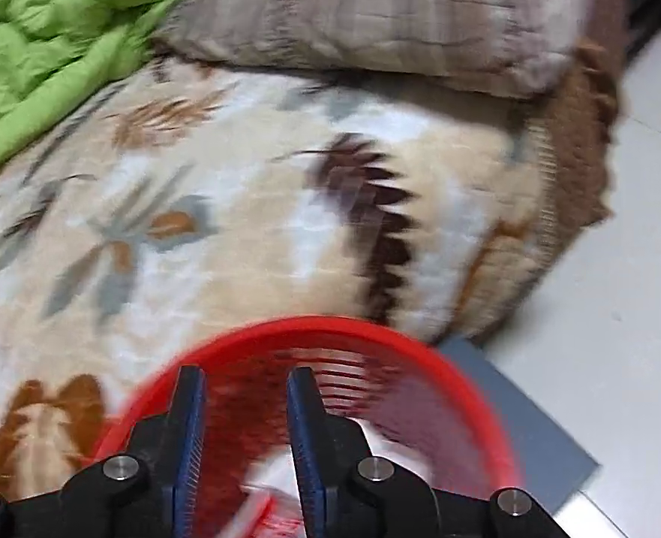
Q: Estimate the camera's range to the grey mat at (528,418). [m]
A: 0.348 m
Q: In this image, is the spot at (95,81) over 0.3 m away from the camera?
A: Yes
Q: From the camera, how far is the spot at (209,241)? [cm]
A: 31.3 cm
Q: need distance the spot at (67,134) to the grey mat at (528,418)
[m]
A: 0.648 m
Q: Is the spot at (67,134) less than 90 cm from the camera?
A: Yes
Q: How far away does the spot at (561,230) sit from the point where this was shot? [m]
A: 0.429 m
